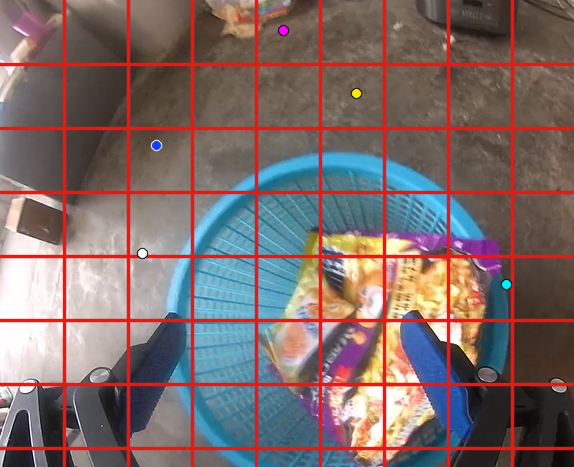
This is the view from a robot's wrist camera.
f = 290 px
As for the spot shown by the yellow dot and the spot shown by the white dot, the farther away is the spot shown by the white dot.
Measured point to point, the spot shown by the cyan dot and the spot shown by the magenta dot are 31 in apart.
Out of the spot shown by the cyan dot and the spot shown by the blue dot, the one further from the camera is the spot shown by the blue dot.
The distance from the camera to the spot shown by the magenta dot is 25 in.
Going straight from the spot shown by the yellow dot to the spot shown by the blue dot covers 21 in.
